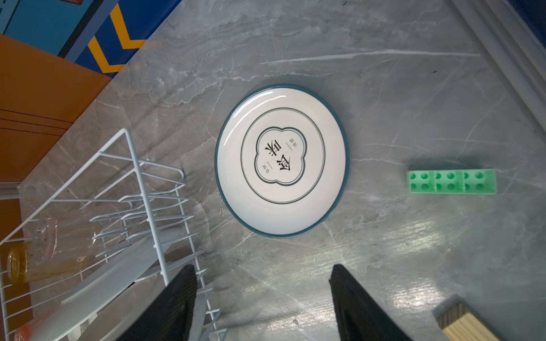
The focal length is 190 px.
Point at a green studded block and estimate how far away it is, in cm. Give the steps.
Position in the image: (452, 181)
Edge pixels: (451, 169), (451, 193)
Span in the image = 193 - 169 = 24 px
Physical span ≈ 2.0 cm
Distance from the camera = focal length × physical span / span in the image = 190 × 2.0 / 24 = 15.8 cm
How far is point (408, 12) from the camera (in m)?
0.203
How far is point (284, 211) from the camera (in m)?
0.245
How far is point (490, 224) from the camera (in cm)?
17.2
